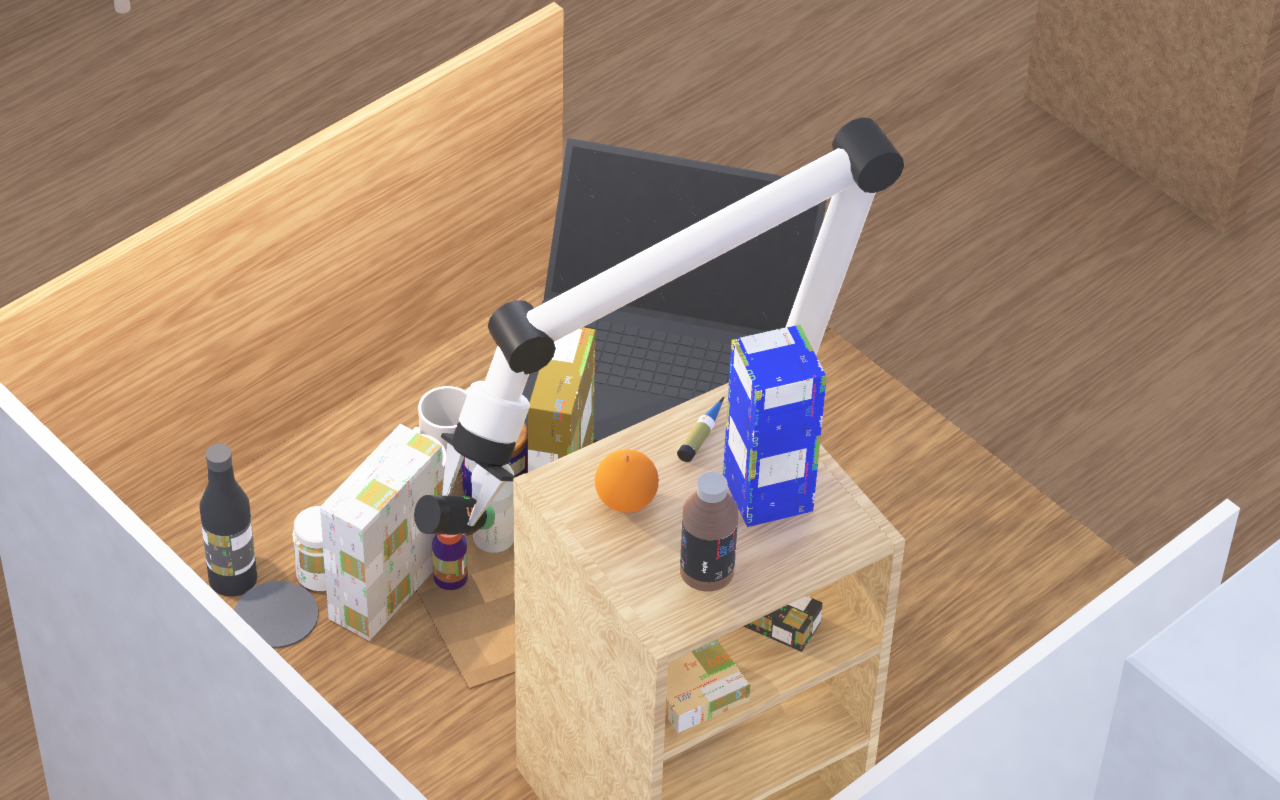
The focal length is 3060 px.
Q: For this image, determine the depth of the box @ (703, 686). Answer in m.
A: 3.21
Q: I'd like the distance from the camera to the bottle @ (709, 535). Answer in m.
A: 3.06
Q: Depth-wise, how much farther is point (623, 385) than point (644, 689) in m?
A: 0.88
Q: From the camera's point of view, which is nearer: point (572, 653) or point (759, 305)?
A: point (572, 653)
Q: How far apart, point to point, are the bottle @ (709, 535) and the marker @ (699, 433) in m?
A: 0.21
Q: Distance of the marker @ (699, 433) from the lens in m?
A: 3.25
